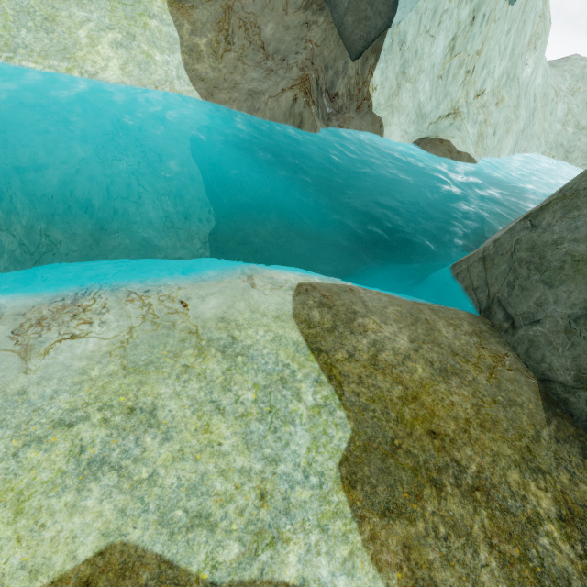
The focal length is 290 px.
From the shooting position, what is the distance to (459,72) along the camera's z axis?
1814 centimetres

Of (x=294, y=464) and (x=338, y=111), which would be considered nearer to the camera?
(x=294, y=464)

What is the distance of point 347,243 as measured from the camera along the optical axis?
17.2m

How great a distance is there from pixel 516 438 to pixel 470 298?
4149mm

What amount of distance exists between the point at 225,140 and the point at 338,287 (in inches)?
468

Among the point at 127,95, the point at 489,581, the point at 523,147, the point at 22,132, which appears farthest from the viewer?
the point at 523,147

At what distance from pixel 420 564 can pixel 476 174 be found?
22067 mm

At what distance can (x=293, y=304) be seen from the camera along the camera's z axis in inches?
247

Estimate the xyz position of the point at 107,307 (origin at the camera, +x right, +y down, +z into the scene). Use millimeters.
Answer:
(-3330, 255, 5262)

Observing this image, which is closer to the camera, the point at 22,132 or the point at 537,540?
the point at 537,540

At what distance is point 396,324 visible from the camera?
6547mm

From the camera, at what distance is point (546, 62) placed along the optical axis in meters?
26.1

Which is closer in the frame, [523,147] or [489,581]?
[489,581]

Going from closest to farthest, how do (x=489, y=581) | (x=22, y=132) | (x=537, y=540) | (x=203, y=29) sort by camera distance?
(x=489, y=581), (x=537, y=540), (x=22, y=132), (x=203, y=29)

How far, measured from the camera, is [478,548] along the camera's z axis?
3949 millimetres

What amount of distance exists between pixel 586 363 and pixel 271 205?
14.1 meters

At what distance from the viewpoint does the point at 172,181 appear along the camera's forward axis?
45.1 feet

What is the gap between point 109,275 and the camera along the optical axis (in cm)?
622

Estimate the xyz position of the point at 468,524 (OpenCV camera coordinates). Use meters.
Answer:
(2.45, 3.24, 4.12)

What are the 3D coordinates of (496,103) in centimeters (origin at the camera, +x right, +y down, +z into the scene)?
(1422, -1332, 2055)

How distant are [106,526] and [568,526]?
20.9 ft

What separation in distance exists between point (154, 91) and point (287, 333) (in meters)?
14.7

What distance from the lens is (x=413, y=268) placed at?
13453 millimetres
